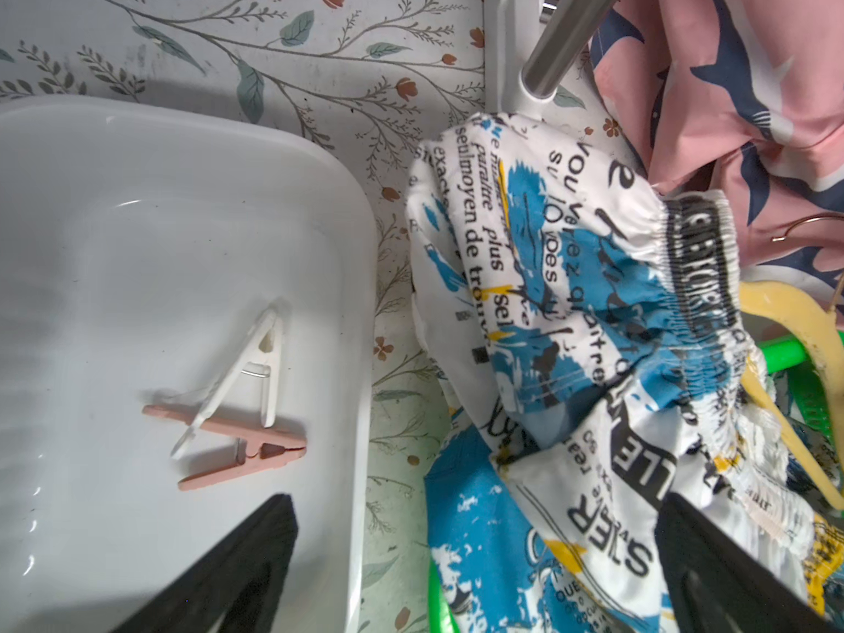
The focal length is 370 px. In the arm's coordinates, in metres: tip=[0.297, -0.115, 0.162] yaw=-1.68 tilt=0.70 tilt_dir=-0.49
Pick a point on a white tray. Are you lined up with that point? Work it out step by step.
White tray: at (118, 146)
Where the gripper would land if lowered straight down: (430, 461)
Gap right in the image ≈ -0.138 m
Gap up in the image ≈ 0.126 m
Image right, in the arm's axes = (cos(yaw), sin(yaw)) = (cos(-1.68), sin(-1.68)) = (-0.109, -0.994)
Image up, in the arm's axes = (-sin(yaw), cos(yaw)) = (0.994, -0.109)
Move = gap right · image right + gap up · image up = -0.138 · (-0.109, -0.994) + 0.126 · (0.994, -0.109) = (0.140, 0.123) m
New position = tip + move = (0.297, -0.115) + (0.140, 0.123) = (0.437, 0.008) m
Length of the move = √(0.140² + 0.123²) = 0.186 m
Lined up (within 0.02 m)? 0.186 ≥ 0.02, so no
